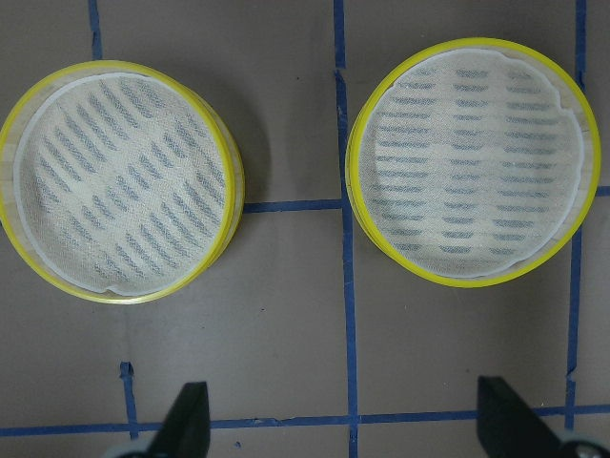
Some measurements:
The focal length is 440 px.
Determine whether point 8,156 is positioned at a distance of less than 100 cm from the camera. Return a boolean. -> true
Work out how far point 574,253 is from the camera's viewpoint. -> 46.6 cm
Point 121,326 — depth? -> 47.9 cm
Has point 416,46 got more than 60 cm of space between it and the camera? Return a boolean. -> false
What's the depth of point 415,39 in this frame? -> 43.9 cm
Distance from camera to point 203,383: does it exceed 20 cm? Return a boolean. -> true
